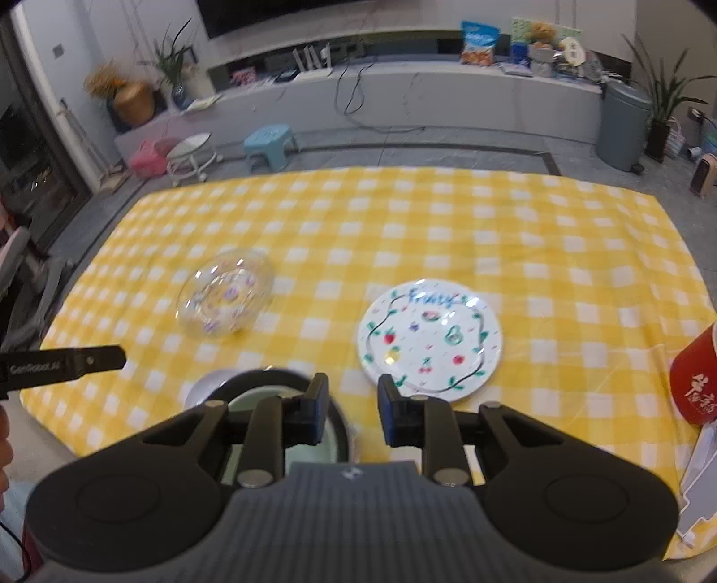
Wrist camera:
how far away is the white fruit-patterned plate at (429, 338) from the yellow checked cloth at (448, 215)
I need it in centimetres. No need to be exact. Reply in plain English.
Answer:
Measured point to point, the yellow checked cloth at (448, 215) and the white fruit-patterned plate at (429, 338) are 21 cm apart.
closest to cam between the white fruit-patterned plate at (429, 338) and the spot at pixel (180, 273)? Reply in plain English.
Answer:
In the comparison between the white fruit-patterned plate at (429, 338) and the spot at pixel (180, 273), the closer to the camera is the white fruit-patterned plate at (429, 338).
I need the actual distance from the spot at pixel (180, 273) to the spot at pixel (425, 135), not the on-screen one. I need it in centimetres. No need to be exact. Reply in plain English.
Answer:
The vector from the spot at pixel (180, 273) to the spot at pixel (425, 135) has a length of 135 cm.
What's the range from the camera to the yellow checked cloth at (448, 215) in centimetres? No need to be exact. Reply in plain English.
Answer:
Looking through the camera, the yellow checked cloth at (448, 215) is about 46 cm away.
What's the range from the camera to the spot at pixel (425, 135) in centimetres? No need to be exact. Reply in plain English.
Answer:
The camera is separated from the spot at pixel (425, 135) by 144 cm.
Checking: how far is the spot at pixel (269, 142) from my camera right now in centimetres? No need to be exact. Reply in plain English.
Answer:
The photo places the spot at pixel (269, 142) at a depth of 133 cm.
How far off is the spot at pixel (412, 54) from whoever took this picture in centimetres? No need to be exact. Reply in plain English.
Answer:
The camera is separated from the spot at pixel (412, 54) by 139 cm.
